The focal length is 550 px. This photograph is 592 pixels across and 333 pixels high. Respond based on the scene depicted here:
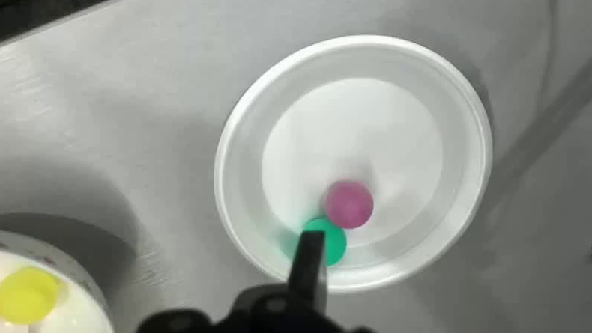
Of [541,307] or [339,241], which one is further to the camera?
[541,307]

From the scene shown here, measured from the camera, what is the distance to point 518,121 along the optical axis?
0.464 metres

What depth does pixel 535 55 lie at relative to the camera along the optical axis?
441 mm

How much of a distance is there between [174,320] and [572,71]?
44.5 centimetres

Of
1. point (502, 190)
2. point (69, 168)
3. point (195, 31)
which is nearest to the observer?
point (195, 31)

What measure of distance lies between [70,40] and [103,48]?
0.79 inches

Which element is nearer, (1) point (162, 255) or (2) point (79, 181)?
(2) point (79, 181)

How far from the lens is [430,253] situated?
1.545 feet

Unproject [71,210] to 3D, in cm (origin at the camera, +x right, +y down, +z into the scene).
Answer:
(-16.7, 3.3, 43.9)

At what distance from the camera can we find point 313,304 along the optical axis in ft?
0.408

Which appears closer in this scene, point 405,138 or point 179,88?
point 179,88

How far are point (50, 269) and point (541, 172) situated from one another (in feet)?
1.335

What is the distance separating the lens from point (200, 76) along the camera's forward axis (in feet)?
1.346

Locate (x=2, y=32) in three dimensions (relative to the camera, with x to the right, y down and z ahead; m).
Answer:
(-0.553, -0.254, 1.137)

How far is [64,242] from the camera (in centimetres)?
44.9

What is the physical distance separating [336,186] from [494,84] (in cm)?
15.8

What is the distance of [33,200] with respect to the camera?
432 mm

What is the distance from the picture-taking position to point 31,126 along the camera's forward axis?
0.409 metres

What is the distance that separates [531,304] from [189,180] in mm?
380

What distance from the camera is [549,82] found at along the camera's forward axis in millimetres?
453

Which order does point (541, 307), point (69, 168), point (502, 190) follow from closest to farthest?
point (69, 168)
point (502, 190)
point (541, 307)

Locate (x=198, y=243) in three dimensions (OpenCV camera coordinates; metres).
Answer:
(-0.079, 0.064, 0.467)

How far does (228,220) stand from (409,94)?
6.82 inches
